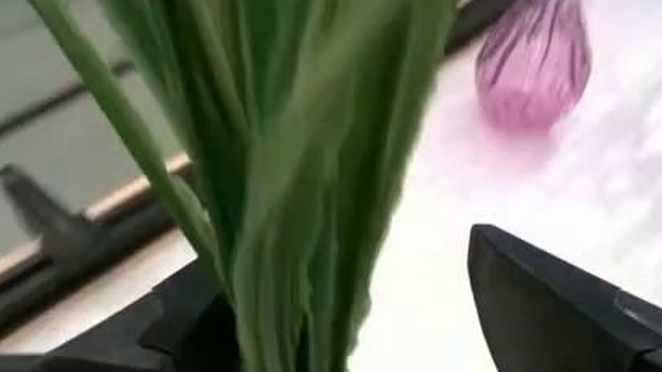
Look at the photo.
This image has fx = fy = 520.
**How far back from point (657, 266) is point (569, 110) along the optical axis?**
40 mm

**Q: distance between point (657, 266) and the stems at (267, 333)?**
248 mm

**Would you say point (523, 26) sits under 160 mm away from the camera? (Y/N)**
N

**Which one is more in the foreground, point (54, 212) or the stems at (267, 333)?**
the stems at (267, 333)

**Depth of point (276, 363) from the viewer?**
78 mm

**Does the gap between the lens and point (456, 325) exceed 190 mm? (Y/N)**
Y

